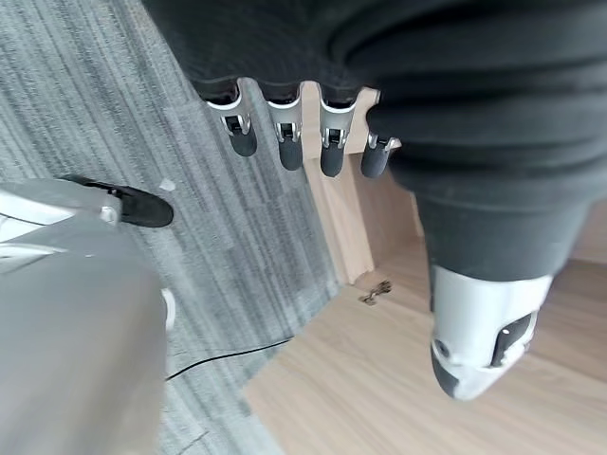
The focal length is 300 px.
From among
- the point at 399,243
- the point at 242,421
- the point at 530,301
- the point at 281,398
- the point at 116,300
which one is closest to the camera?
the point at 530,301

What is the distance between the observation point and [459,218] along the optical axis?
5.9cm

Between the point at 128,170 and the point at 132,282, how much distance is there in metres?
0.456

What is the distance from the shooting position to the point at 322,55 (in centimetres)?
6.5

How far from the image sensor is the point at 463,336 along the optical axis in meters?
0.073

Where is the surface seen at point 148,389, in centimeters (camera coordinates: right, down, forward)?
(-8.7, 7.8, 16.0)

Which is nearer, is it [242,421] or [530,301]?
[530,301]

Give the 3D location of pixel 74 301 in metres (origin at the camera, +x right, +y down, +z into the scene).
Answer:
(-0.124, 0.030, 0.157)

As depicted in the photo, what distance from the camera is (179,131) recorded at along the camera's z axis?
59.8 cm

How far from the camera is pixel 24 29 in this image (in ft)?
1.473

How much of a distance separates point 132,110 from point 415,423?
2.462 ft

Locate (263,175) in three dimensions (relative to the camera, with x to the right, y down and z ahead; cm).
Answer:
(-11.3, -16.6, 71.7)

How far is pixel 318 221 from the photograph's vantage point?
2.721 ft

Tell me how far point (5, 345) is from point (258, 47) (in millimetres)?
148

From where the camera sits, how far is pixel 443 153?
0.058 meters

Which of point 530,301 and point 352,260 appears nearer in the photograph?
point 530,301

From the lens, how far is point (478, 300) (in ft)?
0.216

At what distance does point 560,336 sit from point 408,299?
0.949 ft

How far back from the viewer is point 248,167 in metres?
0.693

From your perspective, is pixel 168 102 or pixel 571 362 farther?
pixel 168 102

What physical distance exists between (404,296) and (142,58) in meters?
0.746

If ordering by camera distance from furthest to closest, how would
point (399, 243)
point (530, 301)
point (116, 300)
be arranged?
point (399, 243), point (116, 300), point (530, 301)

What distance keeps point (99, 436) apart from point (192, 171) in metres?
0.577
